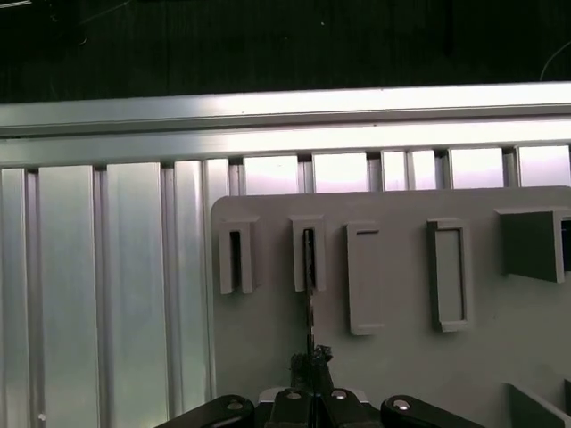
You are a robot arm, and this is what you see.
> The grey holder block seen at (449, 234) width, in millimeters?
21 mm
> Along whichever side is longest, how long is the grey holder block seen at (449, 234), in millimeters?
59 mm
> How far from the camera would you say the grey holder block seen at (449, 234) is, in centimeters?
18.7 cm
